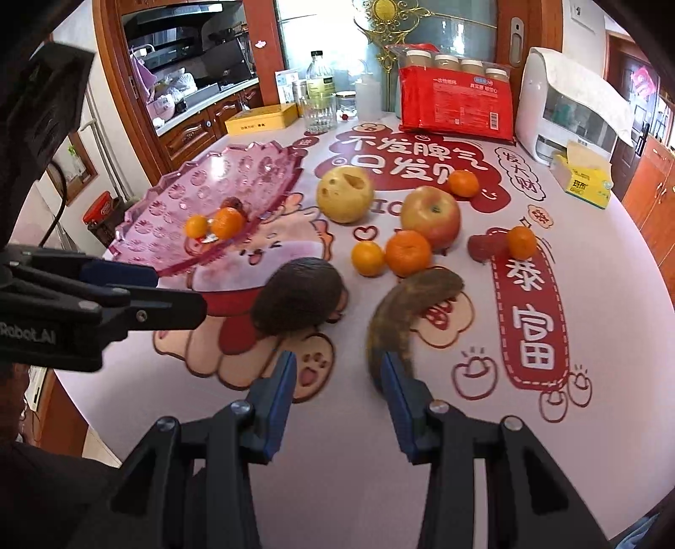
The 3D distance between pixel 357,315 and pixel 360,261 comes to 5.1 centimeters.
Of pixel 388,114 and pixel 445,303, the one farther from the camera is pixel 388,114.
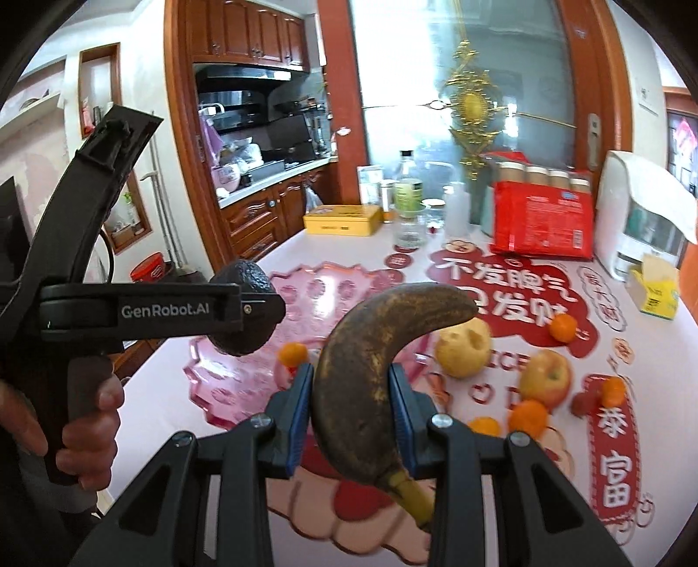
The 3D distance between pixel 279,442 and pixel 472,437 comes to 5.9 centimeters.
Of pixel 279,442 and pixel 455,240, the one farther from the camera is pixel 455,240.
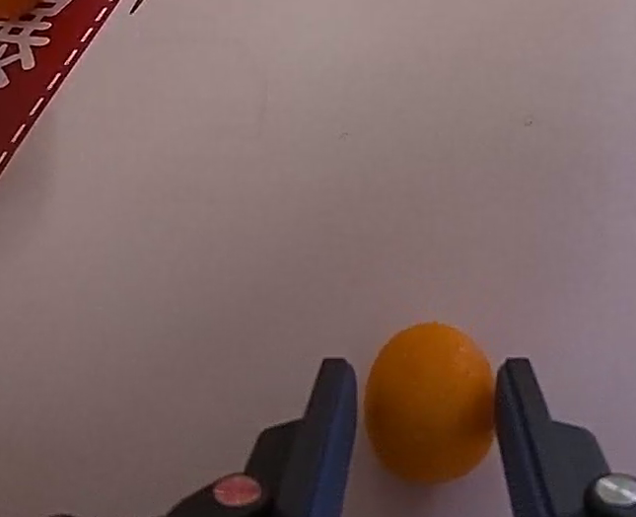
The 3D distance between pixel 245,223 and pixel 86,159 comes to 6.7 centimeters.
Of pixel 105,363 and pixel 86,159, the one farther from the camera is pixel 86,159.
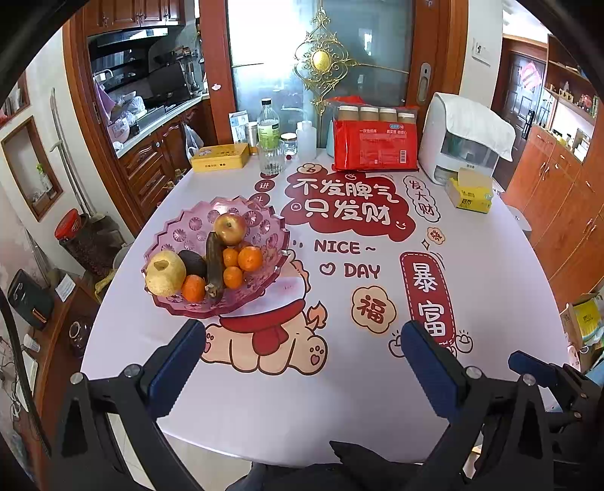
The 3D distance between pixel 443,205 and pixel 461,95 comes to 44.3 centimeters.
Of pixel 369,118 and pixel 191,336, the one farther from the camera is pixel 369,118.
